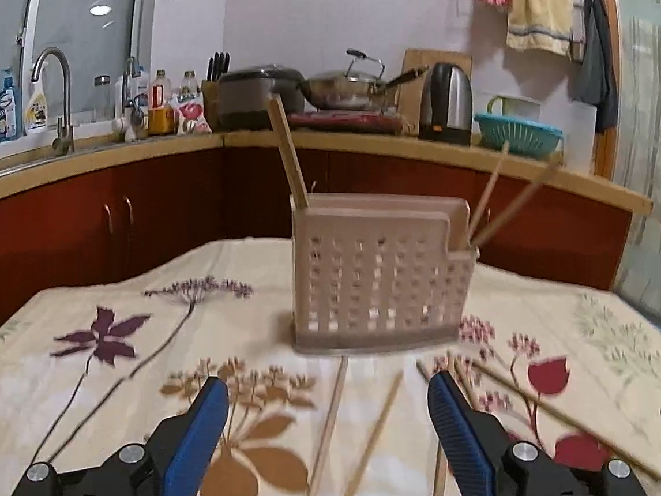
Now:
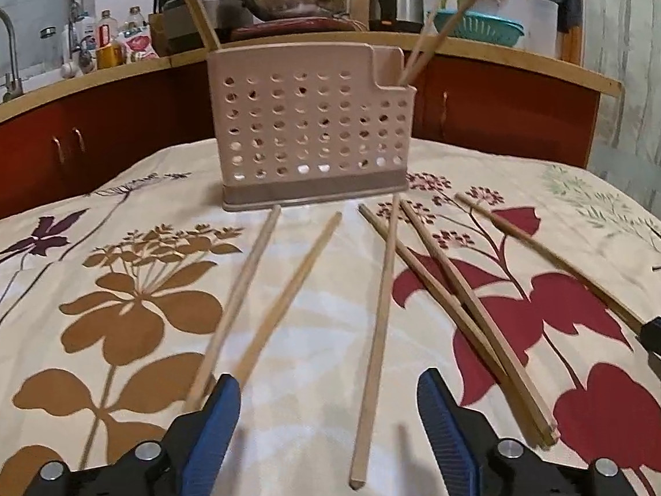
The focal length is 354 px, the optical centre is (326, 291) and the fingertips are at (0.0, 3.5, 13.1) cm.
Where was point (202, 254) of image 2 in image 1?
[280, 405]
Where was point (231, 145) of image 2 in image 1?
[309, 299]
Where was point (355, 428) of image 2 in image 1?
out of view
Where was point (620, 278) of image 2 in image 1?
[631, 430]
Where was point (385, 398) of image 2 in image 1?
out of view
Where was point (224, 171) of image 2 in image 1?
[298, 319]
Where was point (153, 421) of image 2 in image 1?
out of view
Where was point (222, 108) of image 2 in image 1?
[306, 264]
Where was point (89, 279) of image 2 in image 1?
[168, 410]
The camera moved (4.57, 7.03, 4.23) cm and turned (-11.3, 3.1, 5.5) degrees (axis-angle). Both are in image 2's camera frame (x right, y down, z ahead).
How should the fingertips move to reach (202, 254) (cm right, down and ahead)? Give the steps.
Same point in image 1: (280, 405)
Lens distortion: too large to triangulate
Depth ≈ 25.2 cm
Right of the camera ≈ -9.3 cm
Down from the camera ≈ -2.7 cm
From the fingertips = (right, down, depth) - fingertips = (-9.3, -2.7, 25.2) - (0.0, 3.5, 13.1) = (-9.3, -6.2, 12.1) cm
Would the fingertips close on that exact spot? no
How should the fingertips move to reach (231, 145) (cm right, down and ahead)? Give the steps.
Same point in image 1: (309, 299)
Lens distortion: too large to triangulate
Depth ≈ 27.3 cm
Right of the camera ≈ -8.1 cm
Down from the camera ≈ -12.3 cm
From the fingertips = (right, down, depth) - fingertips = (-8.1, -12.3, 27.3) - (0.0, 3.5, 13.1) = (-8.1, -15.8, 14.2) cm
Would the fingertips close on that exact spot? no
